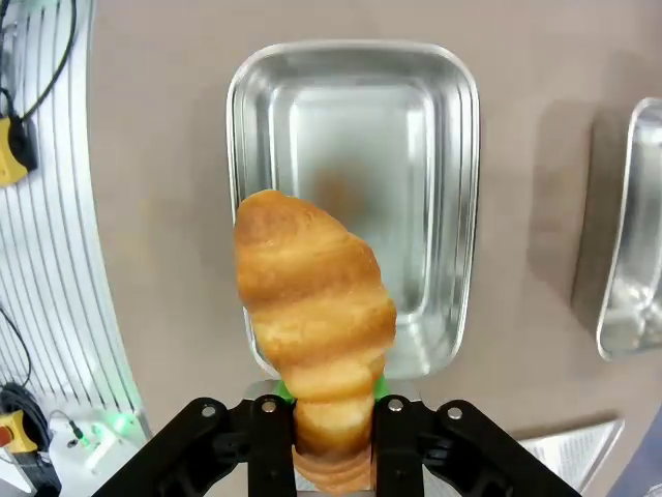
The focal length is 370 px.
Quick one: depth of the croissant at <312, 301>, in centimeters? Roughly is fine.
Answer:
Approx. 10 centimeters
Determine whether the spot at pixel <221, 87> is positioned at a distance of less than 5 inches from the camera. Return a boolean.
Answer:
False
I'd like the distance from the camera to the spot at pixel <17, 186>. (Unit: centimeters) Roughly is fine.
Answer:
Approx. 38 centimeters
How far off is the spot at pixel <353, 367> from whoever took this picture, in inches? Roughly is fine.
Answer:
Approx. 4 inches
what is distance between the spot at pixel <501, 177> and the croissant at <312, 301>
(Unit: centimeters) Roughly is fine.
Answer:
Approx. 19 centimeters
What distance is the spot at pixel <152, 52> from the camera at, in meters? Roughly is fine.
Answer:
Approx. 0.21 meters
